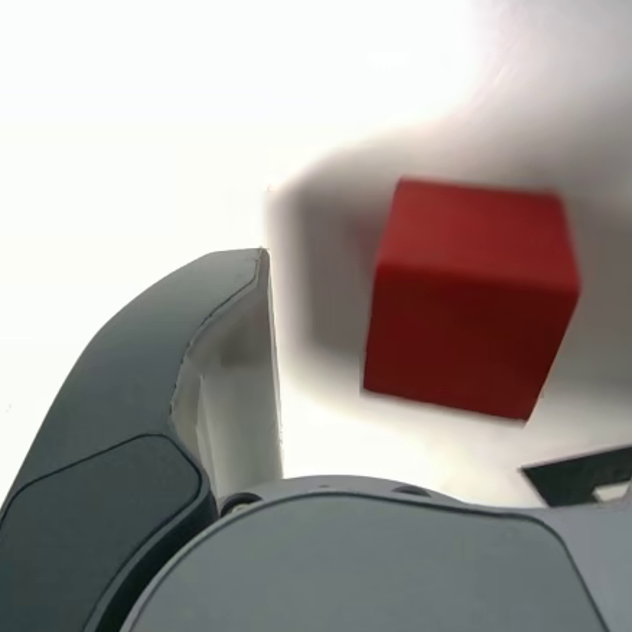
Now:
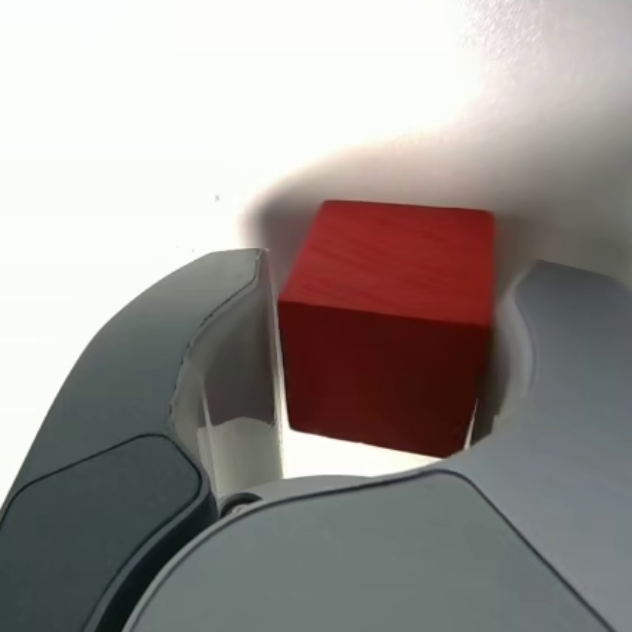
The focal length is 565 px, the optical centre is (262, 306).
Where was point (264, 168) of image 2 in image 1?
[300, 154]
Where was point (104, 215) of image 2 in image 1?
[146, 205]
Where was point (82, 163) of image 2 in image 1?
[128, 156]
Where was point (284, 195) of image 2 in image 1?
[318, 179]
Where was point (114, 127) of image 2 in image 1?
[160, 121]
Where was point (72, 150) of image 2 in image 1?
[119, 144]
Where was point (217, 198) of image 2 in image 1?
[254, 184]
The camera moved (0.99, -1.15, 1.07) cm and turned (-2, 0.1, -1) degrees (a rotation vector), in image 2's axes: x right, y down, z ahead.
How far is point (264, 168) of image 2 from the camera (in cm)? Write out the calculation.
Match in image 1: (300, 154)
Lens distortion: small
Corrected for the turn = (300, 154) rotated by (2, -0.1, 1) degrees = (302, 133)
Disparity in x = 302 - 264 = 38 px
Pixels from centre = 302 - 262 = 40 px
Depth = (focal length * move right - pixels from centre * move ahead) / disparity = (565 * 0.99 - 40 * 1.07) / 38 = (559.35 - 42.8) / 38 = 516.55 / 38 = 13.6 cm
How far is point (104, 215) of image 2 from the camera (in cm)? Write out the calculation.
Match in image 1: (146, 205)
Lens distortion: small
Corrected for the turn = (146, 205) rotated by (2, -0.1, 1) degrees = (146, 182)
Disparity in x = 146 - 104 = 42 px
Pixels from centre = 146 - 262 = -116 px
Depth = (focal length * move right - pixels from centre * move ahead) / disparity = (565 * 0.99 - (-116) * 1.07) / 42 = (559.35 - (-124.12)) / 42 = 683.47 / 42 = 16.3 cm
